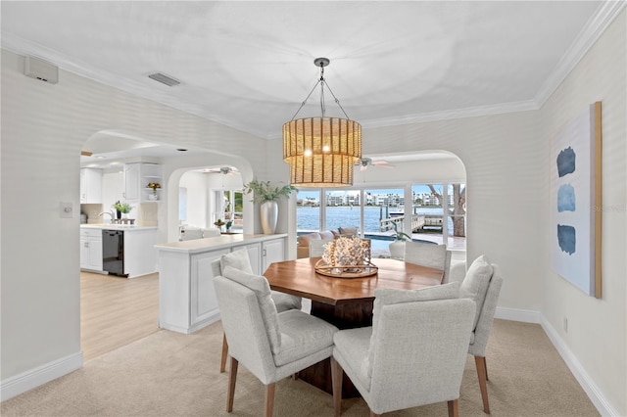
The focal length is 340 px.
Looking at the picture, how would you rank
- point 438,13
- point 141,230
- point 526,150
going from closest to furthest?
1. point 438,13
2. point 526,150
3. point 141,230

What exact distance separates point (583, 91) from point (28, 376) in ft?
14.4

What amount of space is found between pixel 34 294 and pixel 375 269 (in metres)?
2.49

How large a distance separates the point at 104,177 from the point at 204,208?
2782 millimetres

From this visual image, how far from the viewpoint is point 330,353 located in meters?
2.13

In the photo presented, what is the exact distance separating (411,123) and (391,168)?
3.48 metres

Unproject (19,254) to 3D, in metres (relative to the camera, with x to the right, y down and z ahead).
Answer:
(-2.00, 0.31, 2.35)

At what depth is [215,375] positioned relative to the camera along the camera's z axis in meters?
2.57

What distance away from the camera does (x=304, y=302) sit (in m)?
4.43

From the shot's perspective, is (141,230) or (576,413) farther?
(141,230)

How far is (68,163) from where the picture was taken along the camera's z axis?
2.63m

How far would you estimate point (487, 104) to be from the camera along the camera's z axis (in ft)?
12.4

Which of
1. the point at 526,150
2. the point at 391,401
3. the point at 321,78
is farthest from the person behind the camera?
the point at 526,150

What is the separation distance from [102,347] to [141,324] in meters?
0.59

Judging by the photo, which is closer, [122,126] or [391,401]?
[391,401]

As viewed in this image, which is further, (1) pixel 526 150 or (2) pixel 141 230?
(2) pixel 141 230

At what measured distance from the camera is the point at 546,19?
2096 mm

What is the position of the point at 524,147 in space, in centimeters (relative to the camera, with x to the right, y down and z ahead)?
(229, -67, 375)

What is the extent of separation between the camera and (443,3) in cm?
191

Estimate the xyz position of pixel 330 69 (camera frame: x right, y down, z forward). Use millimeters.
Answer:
(140, -1135, 2824)

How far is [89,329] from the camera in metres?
3.54

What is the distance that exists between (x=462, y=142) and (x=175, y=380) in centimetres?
375

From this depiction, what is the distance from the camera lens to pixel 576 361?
2557mm
